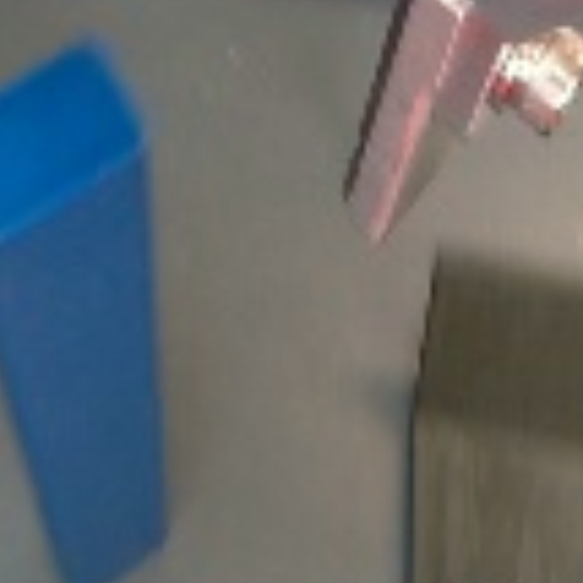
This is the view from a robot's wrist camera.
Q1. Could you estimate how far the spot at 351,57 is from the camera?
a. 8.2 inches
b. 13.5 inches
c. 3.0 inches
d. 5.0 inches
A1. b.

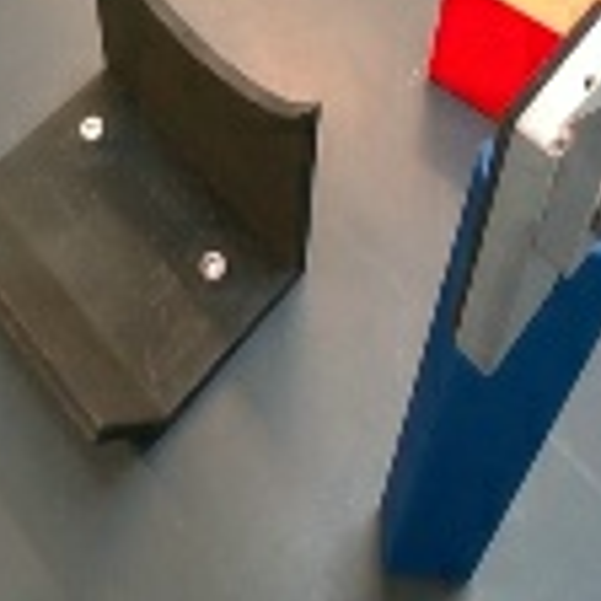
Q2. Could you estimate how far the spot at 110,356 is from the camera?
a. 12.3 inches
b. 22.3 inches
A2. a.

